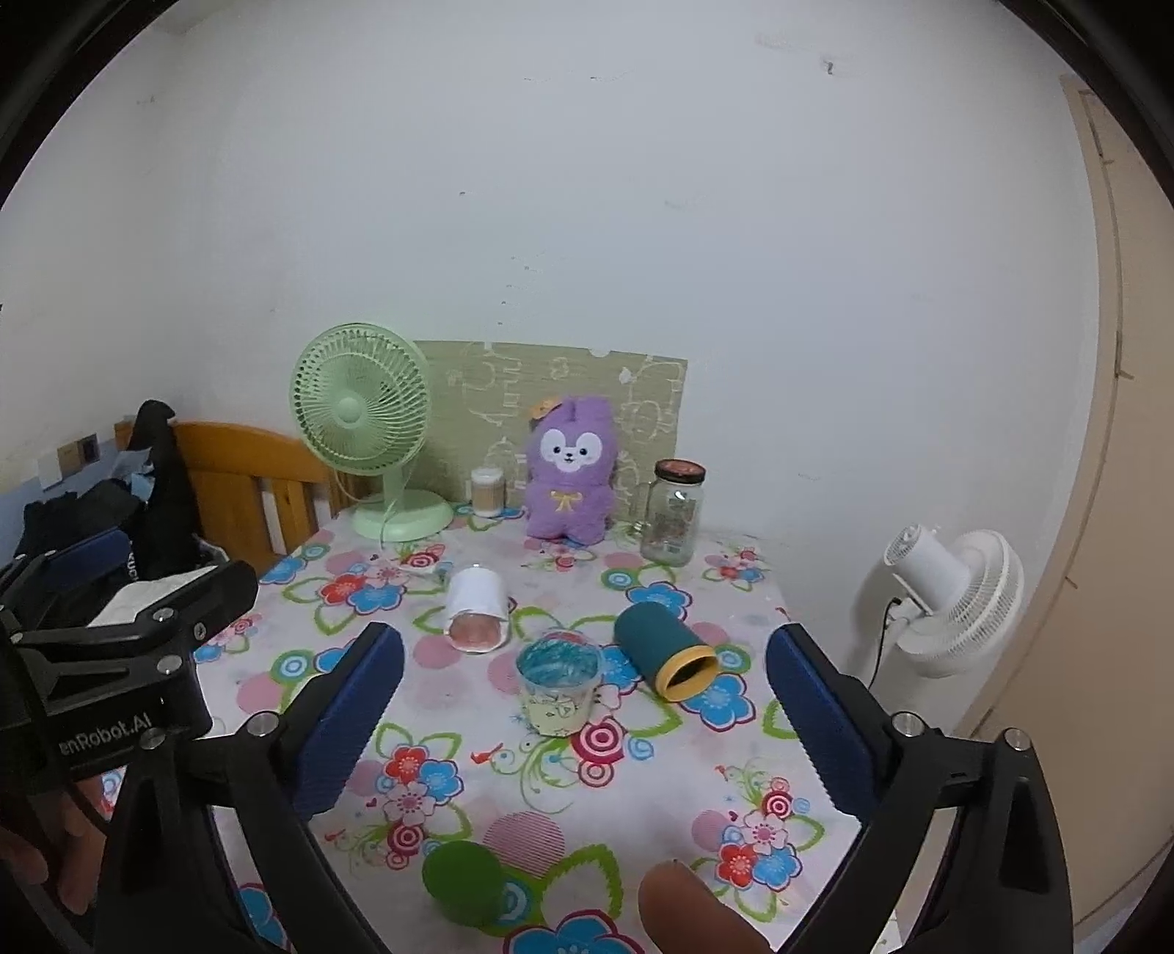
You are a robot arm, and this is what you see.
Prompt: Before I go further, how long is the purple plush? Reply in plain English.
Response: The span of the purple plush along its longest direction is 21.7 cm.

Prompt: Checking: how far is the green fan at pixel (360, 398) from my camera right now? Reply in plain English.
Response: The green fan at pixel (360, 398) sits 52.2 cm from the camera.

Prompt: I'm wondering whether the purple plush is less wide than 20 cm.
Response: Yes.

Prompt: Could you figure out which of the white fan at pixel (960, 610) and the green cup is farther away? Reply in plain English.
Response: Comparing how far the white fan at pixel (960, 610) and the green cup are from the camera, the farther is the white fan.

